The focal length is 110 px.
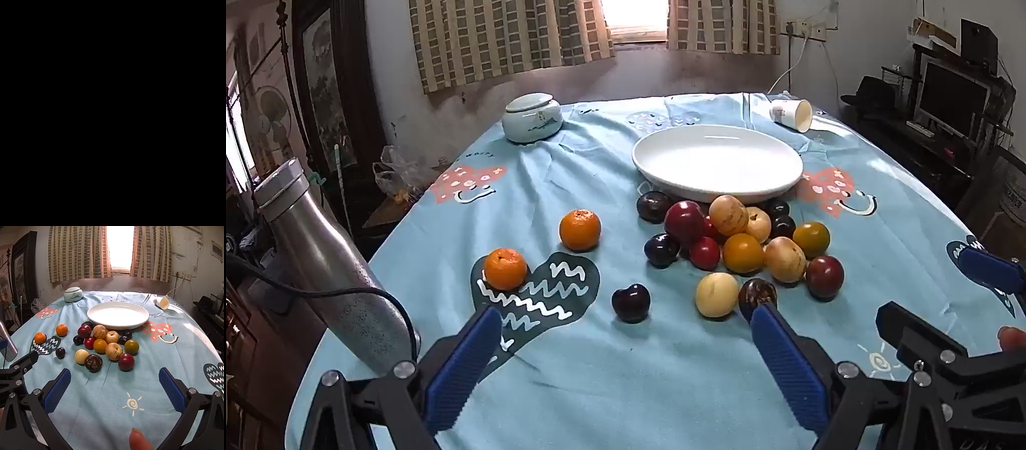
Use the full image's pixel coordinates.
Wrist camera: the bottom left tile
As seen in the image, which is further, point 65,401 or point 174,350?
point 174,350

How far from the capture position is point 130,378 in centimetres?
22.8

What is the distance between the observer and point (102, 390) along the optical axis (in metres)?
0.20

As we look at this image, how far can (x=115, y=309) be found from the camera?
1.685 feet

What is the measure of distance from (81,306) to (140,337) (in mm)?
393

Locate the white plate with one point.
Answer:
[99, 319]

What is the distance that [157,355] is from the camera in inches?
11.00

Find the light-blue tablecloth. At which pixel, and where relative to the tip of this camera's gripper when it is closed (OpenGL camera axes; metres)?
(109,398), offset (-0.010, -0.085, -0.060)

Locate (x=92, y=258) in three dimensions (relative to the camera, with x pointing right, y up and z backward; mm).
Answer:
(-218, 848, -888)

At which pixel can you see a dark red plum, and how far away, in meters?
(126, 361), 0.234 meters

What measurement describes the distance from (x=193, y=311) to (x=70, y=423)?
5.354 feet

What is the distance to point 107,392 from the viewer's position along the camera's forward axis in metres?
0.20

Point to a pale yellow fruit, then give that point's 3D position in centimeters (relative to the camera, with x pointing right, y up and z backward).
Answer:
(81, 356), at (-7.3, -4.5, -24.7)

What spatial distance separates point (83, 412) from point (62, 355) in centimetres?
16.5

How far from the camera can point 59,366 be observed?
0.825 ft

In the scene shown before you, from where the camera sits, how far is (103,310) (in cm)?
49.9

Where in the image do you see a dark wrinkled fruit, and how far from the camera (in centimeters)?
(93, 363), 23.7 centimeters

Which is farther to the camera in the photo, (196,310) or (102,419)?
(196,310)

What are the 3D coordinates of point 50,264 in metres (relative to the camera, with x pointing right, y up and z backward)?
(-0.847, 0.993, -0.992)

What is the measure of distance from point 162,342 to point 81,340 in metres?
0.26

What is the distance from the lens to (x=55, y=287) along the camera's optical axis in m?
1.28

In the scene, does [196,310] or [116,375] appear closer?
[116,375]
